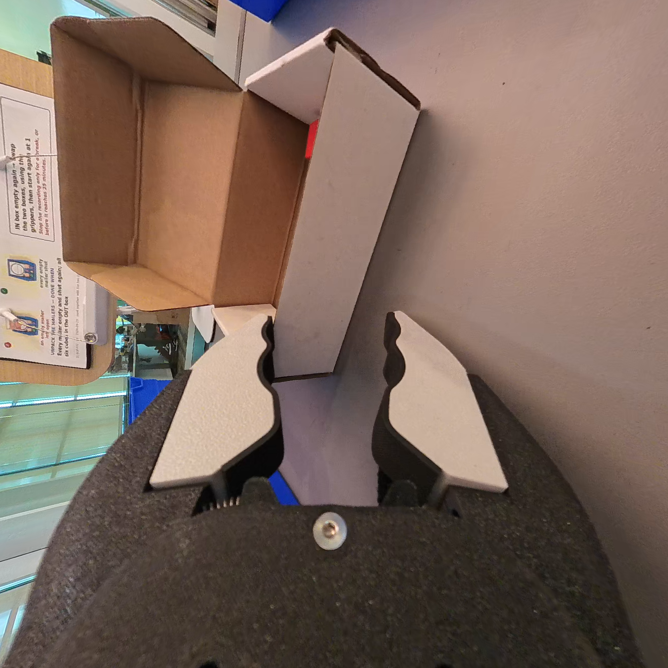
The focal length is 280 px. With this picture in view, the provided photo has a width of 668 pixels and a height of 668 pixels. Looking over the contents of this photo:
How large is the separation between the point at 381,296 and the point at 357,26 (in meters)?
0.17

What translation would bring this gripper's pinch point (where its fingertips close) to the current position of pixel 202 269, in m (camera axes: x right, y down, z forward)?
(-0.104, -0.043, 0.079)

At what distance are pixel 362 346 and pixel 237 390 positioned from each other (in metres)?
0.09

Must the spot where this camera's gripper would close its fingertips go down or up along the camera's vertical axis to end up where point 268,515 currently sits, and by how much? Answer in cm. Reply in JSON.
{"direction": "down", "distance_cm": 4.2}

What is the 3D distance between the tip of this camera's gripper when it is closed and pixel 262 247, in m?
0.12

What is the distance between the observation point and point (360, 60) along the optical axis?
0.11m

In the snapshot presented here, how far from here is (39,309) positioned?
0.32 m

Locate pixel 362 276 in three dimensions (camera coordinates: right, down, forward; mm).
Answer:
(16, -33, 160)

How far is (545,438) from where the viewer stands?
3.65 inches

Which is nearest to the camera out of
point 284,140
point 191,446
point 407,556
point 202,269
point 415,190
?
point 407,556

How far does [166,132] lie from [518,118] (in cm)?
23.6

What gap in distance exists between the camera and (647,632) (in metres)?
0.07

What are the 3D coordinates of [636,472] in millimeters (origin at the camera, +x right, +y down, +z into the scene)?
(82, 38, 76)

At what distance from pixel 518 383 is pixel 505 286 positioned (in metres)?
0.04

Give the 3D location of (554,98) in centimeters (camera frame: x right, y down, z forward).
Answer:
(7.3, -7.8, 9.3)

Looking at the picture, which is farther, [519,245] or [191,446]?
[519,245]

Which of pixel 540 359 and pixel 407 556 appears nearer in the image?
pixel 407 556

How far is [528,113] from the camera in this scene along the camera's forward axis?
99 mm

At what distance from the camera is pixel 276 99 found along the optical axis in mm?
175

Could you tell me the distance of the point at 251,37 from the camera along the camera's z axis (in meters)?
0.33

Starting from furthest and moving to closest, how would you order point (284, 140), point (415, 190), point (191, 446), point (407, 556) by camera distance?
1. point (284, 140)
2. point (415, 190)
3. point (191, 446)
4. point (407, 556)

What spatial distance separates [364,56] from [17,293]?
42.3 cm

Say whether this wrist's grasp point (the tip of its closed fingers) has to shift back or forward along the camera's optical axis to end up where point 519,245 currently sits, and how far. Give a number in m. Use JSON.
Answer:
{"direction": "back", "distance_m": 0.044}

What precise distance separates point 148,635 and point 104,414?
5.47 m

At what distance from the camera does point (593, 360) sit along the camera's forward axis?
8.4 cm

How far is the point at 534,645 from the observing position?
38mm

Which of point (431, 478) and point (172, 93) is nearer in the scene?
point (431, 478)
